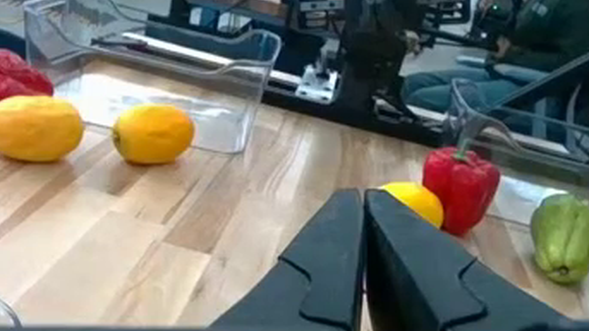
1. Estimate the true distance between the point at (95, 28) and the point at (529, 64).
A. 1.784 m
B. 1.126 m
A. 1.784 m
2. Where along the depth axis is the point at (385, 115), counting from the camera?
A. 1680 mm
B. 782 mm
B. 782 mm
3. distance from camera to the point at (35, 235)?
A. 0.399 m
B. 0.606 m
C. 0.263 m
A. 0.399 m
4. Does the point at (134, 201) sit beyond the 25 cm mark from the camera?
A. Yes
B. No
A. Yes
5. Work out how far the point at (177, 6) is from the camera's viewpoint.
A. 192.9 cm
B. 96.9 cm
A. 192.9 cm
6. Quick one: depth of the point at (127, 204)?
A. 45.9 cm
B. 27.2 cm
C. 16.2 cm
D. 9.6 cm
A. 45.9 cm
